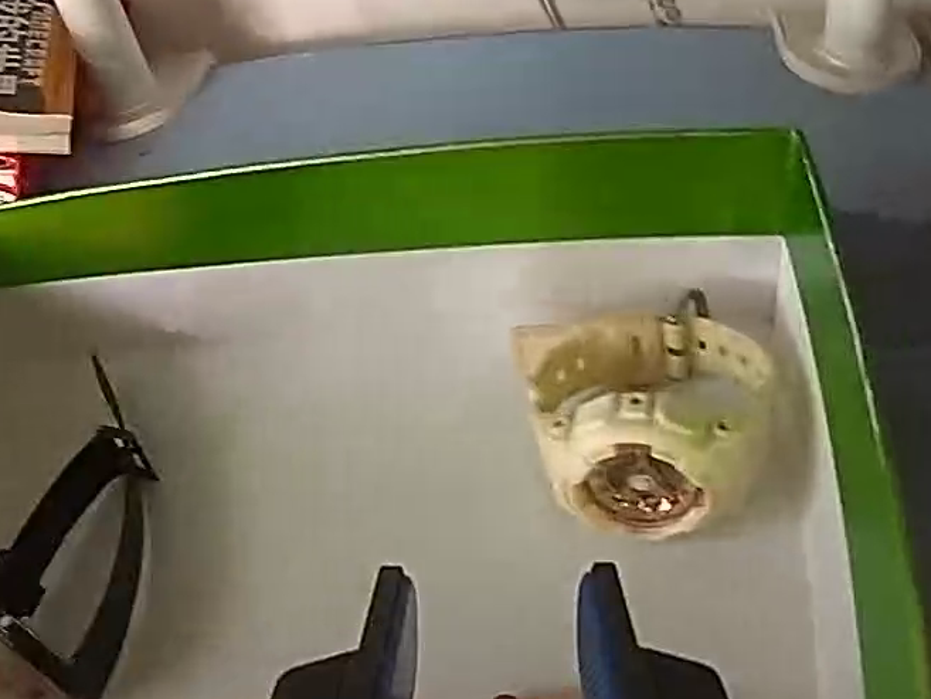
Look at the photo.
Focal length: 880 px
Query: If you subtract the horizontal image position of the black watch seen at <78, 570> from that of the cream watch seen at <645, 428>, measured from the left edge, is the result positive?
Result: Yes
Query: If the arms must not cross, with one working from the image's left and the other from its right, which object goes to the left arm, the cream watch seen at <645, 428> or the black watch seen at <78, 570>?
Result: The black watch
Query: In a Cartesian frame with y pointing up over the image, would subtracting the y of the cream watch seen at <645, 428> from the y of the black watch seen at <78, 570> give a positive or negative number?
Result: Negative
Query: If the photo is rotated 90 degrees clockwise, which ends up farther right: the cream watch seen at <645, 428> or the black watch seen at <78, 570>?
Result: The cream watch
